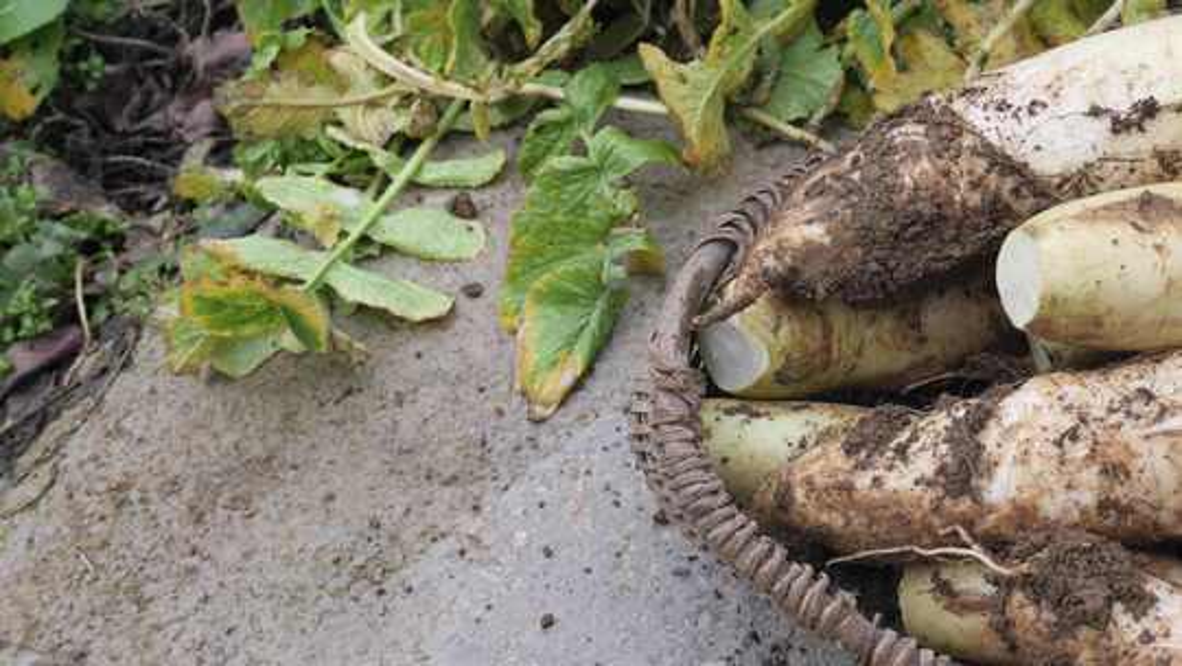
| est. length of the green leaf located at (335, 279) | 16 cm. |
| 3D distance between the green leaf located at (335, 279) and the plant stem located at (388, 193) | 9 cm. |
| the wilted leaf located at (574, 261) depth value | 134 cm. |
| the wilted leaf located at (574, 261) aperture needed | 9 cm. |
| proximity winner the white radish located at (848, 342) vs the plant stem located at (388, 193) | The white radish. |
